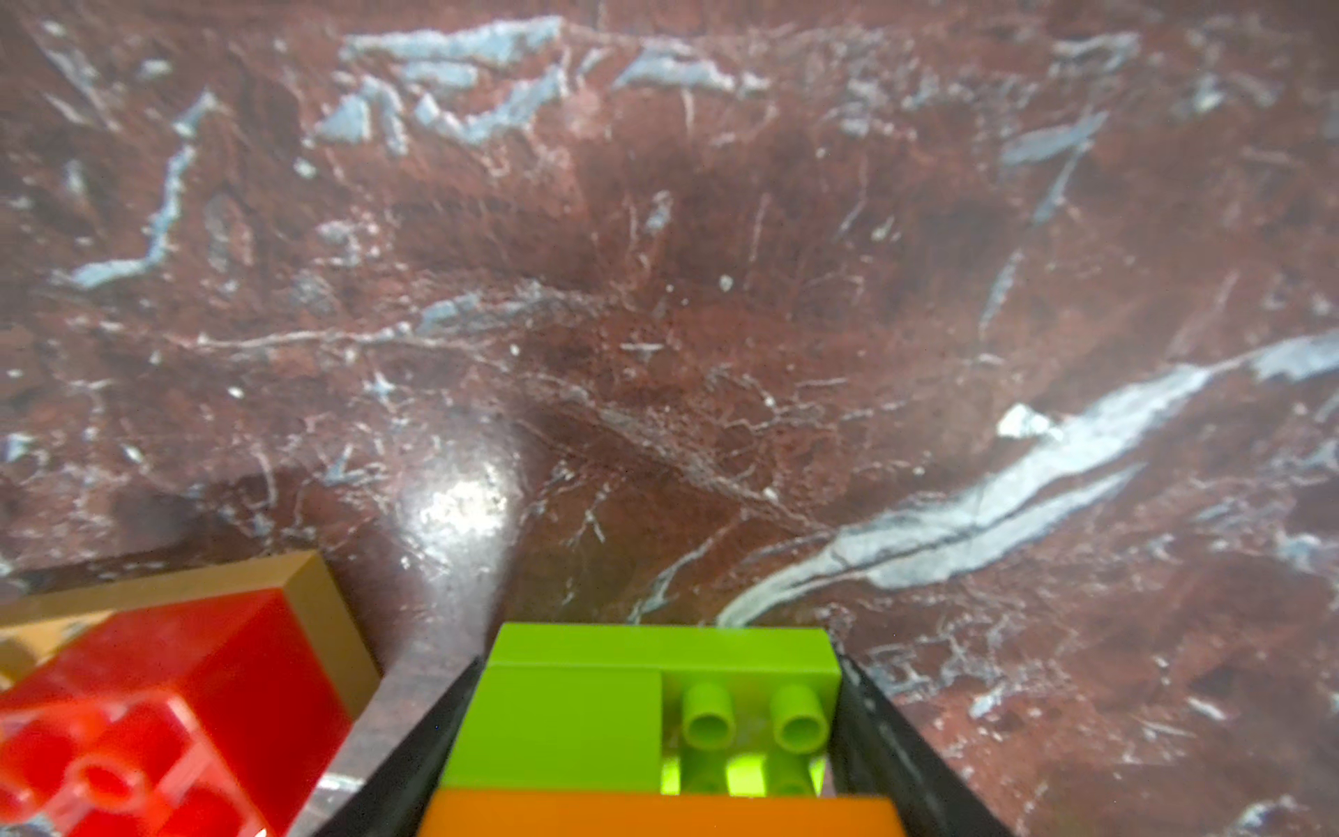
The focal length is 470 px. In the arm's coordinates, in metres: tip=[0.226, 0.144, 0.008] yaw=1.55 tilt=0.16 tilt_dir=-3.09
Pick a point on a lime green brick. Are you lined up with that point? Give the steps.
Lime green brick: pixel (571, 713)
Spot straight below the gripper: (661, 679)
Offset right in the picture ≈ -0.014 m
Offset up in the picture ≈ 0.011 m, after correcting for the viewing angle (in raw pixels, the point is below the landing spot)
Picture right, in the arm's axes = (cos(yaw), sin(yaw)) = (cos(1.55), sin(1.55)) = (0.021, 1.000)
Picture up, in the arm's axes = (-sin(yaw), cos(yaw)) = (-1.000, 0.021)
Move = offset right · picture right + offset up · picture up = -0.014 · (0.021, 1.000) + 0.011 · (-1.000, 0.021) = (-0.011, -0.014) m
Goal = tip + move = (0.226, 0.144) + (-0.011, -0.014) = (0.215, 0.130) m
Length of the move = √((-0.011)² + (-0.014)²) = 0.018 m
Lined up (within 0.02 m)? 0.018 < 0.02, so yes
